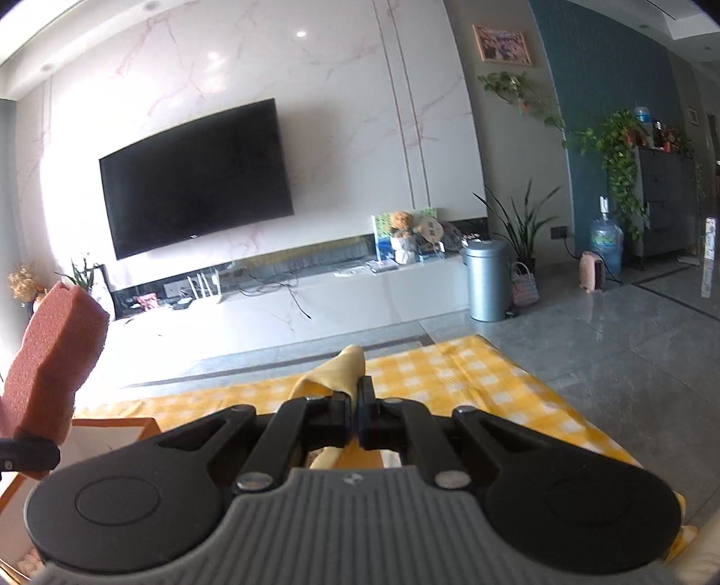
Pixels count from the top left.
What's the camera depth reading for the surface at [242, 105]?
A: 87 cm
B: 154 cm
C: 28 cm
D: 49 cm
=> B
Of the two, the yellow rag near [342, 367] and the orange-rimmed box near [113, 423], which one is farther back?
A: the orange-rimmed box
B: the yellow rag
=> A
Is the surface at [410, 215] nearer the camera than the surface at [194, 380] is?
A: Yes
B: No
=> B
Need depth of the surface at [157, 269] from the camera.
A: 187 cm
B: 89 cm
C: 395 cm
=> A
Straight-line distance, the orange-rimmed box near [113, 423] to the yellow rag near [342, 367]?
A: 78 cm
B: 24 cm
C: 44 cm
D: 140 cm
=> C
